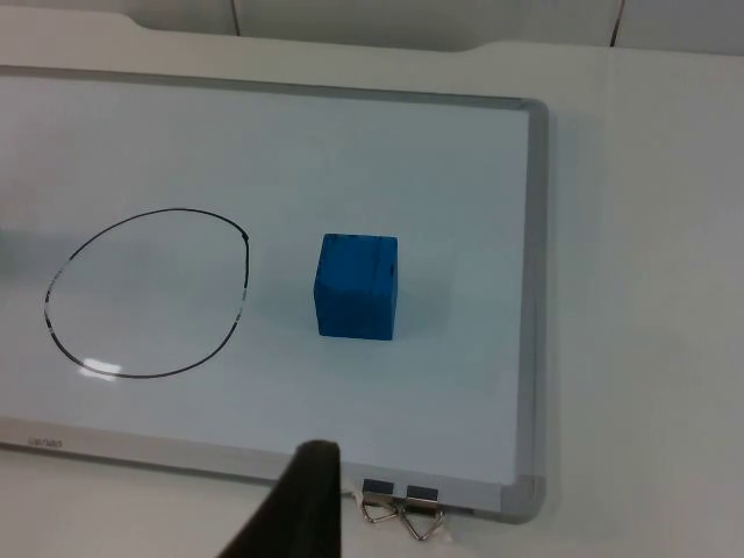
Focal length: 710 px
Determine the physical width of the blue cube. My estimate is 2.0 inches.
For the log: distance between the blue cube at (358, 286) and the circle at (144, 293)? Close to 6.6 inches.
